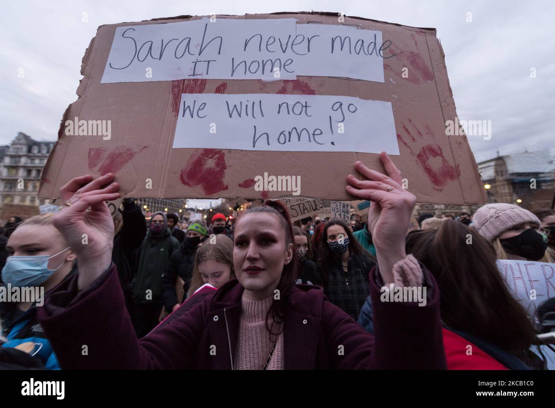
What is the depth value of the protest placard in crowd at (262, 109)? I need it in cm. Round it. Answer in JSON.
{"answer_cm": 53}
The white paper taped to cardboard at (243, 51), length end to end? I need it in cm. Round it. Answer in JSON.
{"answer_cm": 49}
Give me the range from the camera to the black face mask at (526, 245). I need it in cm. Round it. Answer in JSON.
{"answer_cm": 85}
